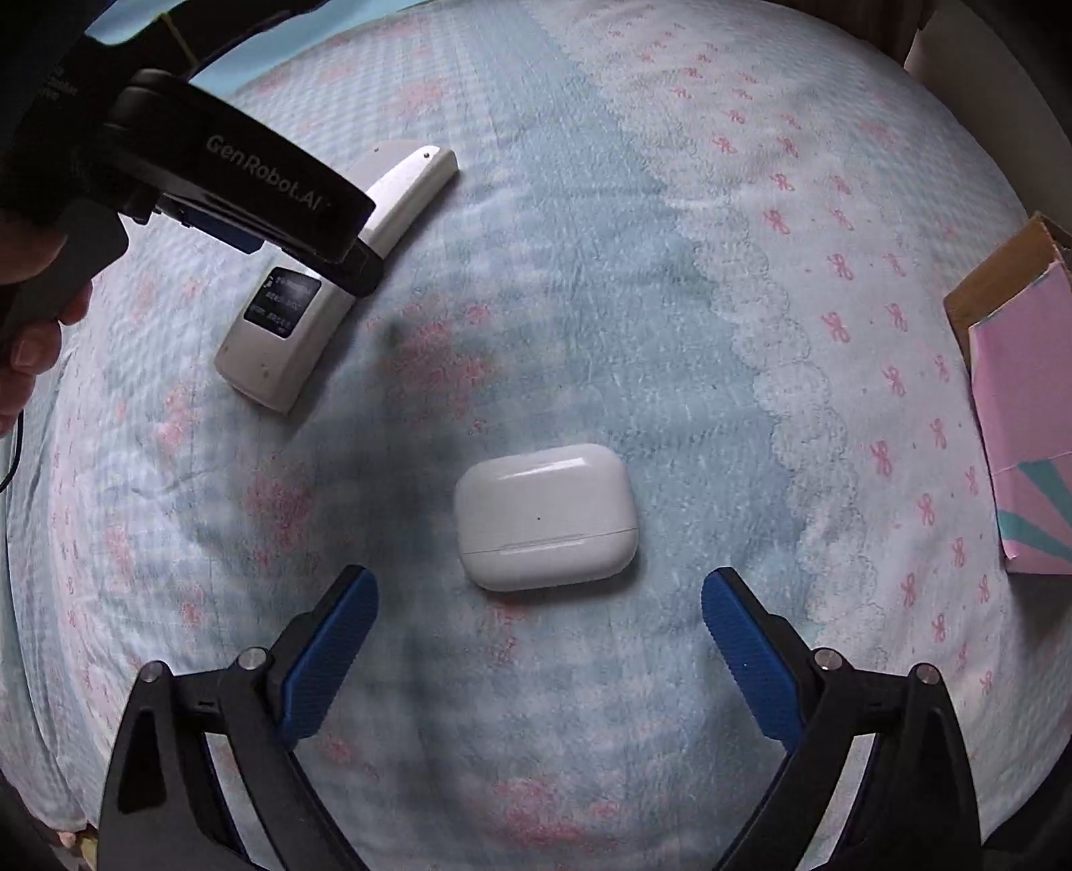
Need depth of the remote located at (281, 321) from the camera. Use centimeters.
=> 14.6 centimeters.
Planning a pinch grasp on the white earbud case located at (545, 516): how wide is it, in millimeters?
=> 57 millimeters.
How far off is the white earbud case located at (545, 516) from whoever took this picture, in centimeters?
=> 12.4 centimeters.
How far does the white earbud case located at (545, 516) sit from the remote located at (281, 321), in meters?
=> 0.138 meters.
